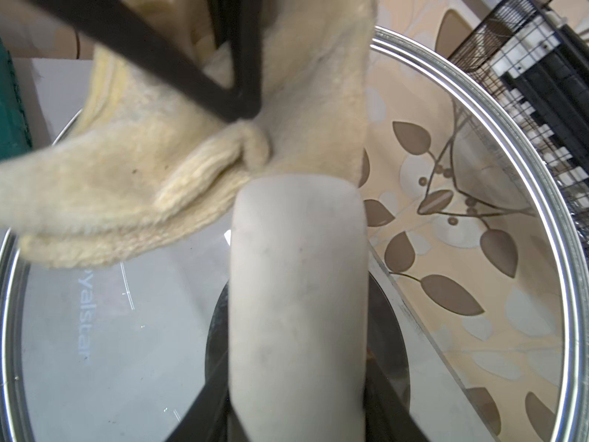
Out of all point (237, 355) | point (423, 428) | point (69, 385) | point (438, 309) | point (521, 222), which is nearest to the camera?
point (237, 355)

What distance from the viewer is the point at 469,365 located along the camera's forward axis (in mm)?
566

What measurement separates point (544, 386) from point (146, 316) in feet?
2.341

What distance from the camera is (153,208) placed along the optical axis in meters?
0.089

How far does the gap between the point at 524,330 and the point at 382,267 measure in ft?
0.866

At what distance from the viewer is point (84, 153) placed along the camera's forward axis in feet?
0.262

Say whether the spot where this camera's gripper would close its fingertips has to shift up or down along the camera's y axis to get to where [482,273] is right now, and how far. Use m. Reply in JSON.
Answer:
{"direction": "down", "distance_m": 0.043}

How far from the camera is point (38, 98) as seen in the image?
39.3 centimetres

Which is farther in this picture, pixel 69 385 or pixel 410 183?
pixel 410 183

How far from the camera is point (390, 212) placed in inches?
21.75

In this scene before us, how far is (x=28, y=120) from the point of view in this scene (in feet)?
1.210

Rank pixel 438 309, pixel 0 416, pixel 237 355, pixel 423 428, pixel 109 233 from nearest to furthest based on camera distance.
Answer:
pixel 237 355 → pixel 109 233 → pixel 0 416 → pixel 423 428 → pixel 438 309

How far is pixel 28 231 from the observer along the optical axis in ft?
0.251

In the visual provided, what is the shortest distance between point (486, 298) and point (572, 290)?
40.7cm

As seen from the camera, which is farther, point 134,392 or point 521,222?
point 521,222

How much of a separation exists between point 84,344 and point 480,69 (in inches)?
20.90

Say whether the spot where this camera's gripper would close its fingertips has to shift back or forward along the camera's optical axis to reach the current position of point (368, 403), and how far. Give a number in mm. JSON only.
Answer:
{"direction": "back", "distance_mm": 21}

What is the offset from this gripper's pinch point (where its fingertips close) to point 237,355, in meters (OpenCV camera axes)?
(-0.017, -0.017, -0.032)

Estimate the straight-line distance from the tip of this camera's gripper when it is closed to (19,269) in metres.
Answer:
0.161

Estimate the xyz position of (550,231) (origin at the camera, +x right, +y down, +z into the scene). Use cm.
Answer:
(16.2, 0.6, 16.1)

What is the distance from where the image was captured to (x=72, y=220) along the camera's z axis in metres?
0.079

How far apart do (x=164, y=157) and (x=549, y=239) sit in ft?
0.738

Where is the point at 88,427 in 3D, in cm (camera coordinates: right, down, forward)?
(-22.7, 21.1, 26.9)

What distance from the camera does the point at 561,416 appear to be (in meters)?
0.138

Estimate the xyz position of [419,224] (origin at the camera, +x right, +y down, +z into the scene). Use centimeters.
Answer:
(25.8, 0.6, 51.9)

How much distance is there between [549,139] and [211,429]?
13.42 inches
